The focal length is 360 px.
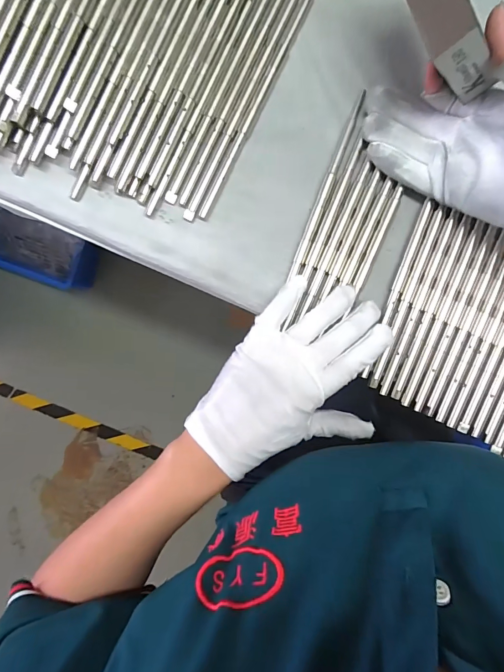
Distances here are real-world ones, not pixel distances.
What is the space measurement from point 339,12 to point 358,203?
14.9 centimetres

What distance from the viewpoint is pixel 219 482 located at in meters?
0.260

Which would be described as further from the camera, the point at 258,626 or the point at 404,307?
the point at 404,307

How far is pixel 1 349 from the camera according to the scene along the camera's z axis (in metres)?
1.128

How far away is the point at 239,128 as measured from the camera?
0.925ft

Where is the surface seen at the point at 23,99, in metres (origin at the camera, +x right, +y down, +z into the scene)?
(-0.167, -0.174, 0.271)

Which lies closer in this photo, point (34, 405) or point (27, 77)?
point (27, 77)

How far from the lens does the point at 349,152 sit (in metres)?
0.276

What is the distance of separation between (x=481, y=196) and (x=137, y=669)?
1.106 ft

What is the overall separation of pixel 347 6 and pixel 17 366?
1208 millimetres

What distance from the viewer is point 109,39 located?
0.888 ft

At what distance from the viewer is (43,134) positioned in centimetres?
28.8

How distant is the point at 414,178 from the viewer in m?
0.257

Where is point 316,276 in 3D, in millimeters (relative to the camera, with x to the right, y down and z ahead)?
(52, -47, 282)

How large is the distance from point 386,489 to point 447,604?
0.197 ft

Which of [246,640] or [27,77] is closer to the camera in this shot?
[246,640]

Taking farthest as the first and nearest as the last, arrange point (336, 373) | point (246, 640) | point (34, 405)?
point (34, 405) → point (336, 373) → point (246, 640)

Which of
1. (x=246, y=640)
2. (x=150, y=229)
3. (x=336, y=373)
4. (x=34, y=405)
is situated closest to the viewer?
(x=246, y=640)

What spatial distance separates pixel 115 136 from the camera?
0.909ft

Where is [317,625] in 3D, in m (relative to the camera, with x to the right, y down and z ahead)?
(0.030, 0.132, 0.162)

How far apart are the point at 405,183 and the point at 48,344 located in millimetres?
1145

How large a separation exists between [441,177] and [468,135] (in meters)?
0.029

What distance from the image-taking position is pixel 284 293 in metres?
0.273
